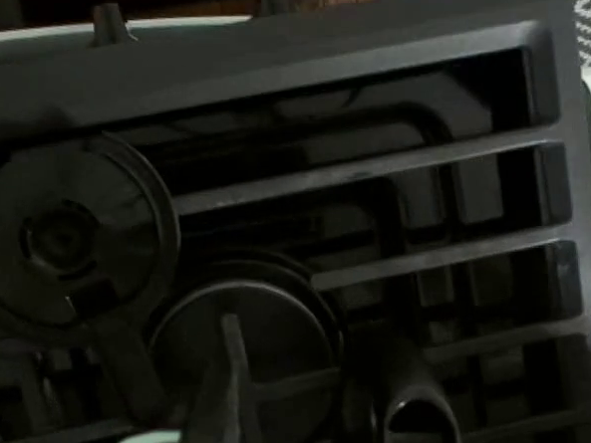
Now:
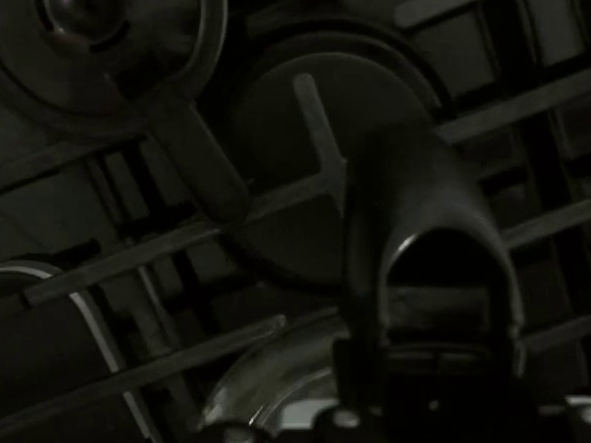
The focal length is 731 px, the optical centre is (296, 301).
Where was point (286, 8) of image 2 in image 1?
[224, 238]
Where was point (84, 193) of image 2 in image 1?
[26, 380]
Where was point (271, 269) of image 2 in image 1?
out of view
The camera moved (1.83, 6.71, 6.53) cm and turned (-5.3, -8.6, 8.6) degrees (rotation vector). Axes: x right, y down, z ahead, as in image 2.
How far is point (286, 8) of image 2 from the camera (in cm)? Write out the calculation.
Match in image 1: (224, 238)
Lens distortion: small
Without the rotation = (224, 238) rotated by (5.3, 8.6, -8.6) degrees = (320, 173)
Shift in y = 173 - 8 = 165 px
Pixels from centre = 173 - 301 = -128 px
Depth = (focal length * move down - pixels from centre * move ahead) / shift = (731 * 6.71 - (-128) * 6.53) / 165 = (4905.01 - (-835.84)) / 165 = 5740.85 / 165 = 34.8 cm
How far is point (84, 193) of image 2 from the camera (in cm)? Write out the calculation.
Match in image 1: (26, 380)
Lens distortion: small
Without the rotation = (26, 380) rotated by (5.3, 8.6, -8.6) degrees = (155, 340)
Shift in y = 340 - 193 = 147 px
Pixels from centre = 340 - 301 = 39 px
Depth = (focal length * move down - pixels from centre * move ahead) / shift = (731 * 6.71 - 39 * 6.53) / 147 = (4905.01 - 254.67) / 147 = 4650.34 / 147 = 31.6 cm
